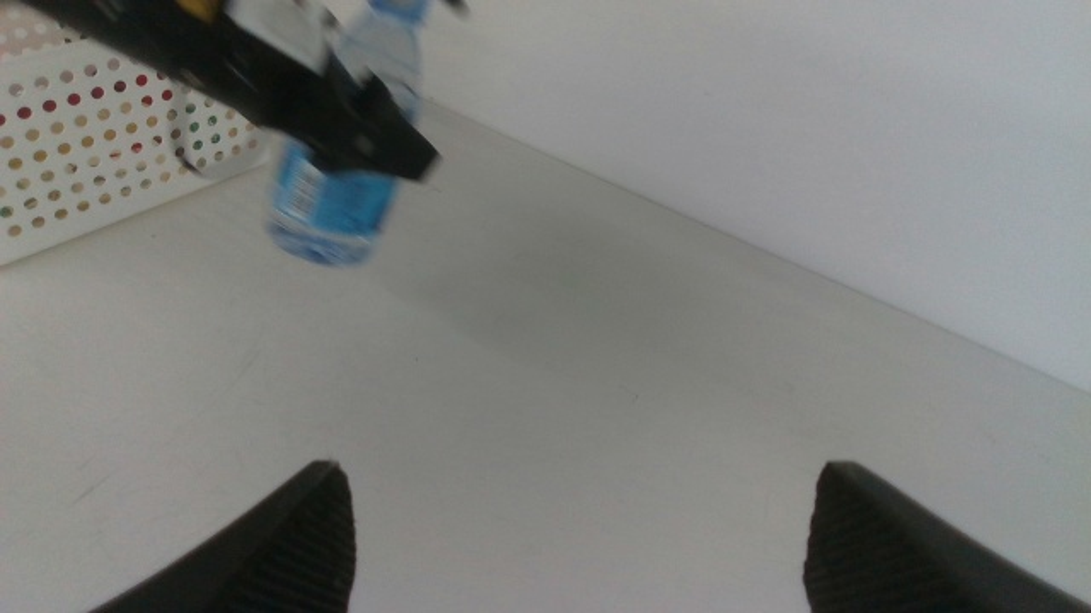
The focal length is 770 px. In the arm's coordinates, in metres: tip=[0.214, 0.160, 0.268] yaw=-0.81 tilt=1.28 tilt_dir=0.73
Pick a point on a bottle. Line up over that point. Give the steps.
Bottle: pixel (333, 189)
Where the gripper would land: below the image
Error right in the image ≈ -0.106 m
Error up in the image ≈ 0.270 m
Image right, in the arm's axes = (cos(yaw), sin(yaw)) = (cos(-0.81), sin(-0.81)) = (0.689, -0.724)
Image up, in the arm's axes = (-sin(yaw), cos(yaw)) = (0.724, 0.689)
Move = error right × image right + error up × image up = -0.106 × (0.689, -0.724) + 0.270 × (0.724, 0.689) = (0.122, 0.263) m
Target = tip + move = (0.214, 0.160) + (0.122, 0.263) = (0.336, 0.423) m
Length of the move = √(0.122² + 0.263²) = 0.290 m
Already lined up (within 0.02 m)? 0.290 ≥ 0.02, so no
